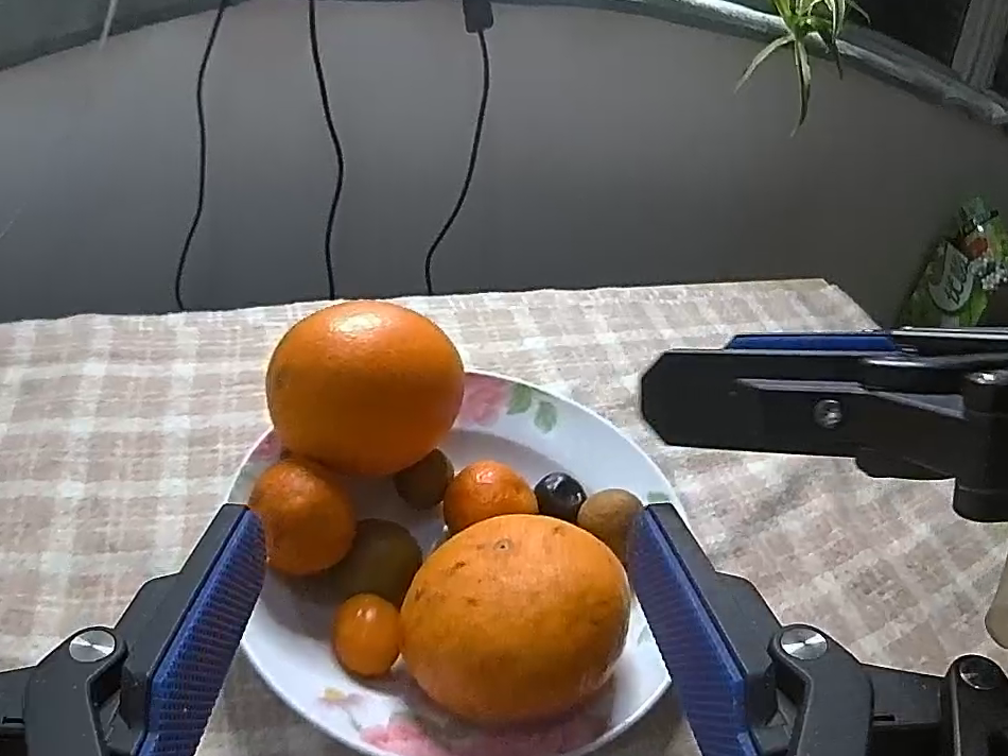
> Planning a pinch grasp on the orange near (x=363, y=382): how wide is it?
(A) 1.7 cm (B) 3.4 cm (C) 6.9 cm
C
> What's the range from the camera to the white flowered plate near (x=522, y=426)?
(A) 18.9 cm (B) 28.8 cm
B
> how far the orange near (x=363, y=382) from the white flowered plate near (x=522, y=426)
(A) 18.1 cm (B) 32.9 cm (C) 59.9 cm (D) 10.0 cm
D
